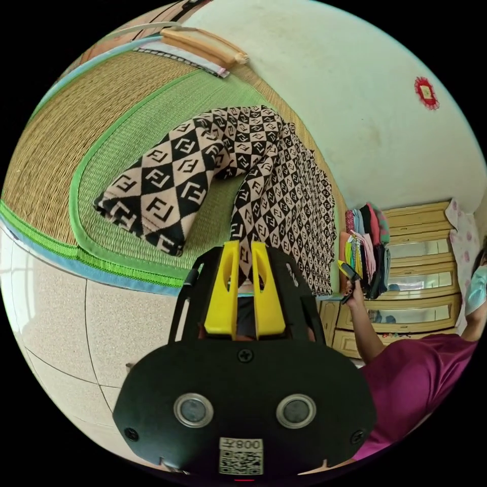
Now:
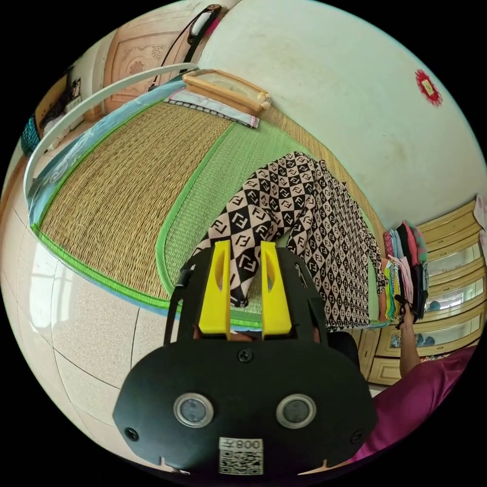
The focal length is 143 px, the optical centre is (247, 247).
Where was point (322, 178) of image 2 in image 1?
[289, 137]
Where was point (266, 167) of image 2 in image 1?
[225, 109]
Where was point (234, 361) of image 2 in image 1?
on the gripper
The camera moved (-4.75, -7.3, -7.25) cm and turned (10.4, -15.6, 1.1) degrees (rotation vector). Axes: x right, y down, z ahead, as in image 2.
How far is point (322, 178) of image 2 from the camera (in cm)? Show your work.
In image 1: (289, 137)
Lens distortion: too large to triangulate
Estimated depth ≈ 65.4 cm
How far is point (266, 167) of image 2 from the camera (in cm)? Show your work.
In image 1: (225, 109)
Lens distortion: too large to triangulate
Estimated depth ≈ 45.9 cm
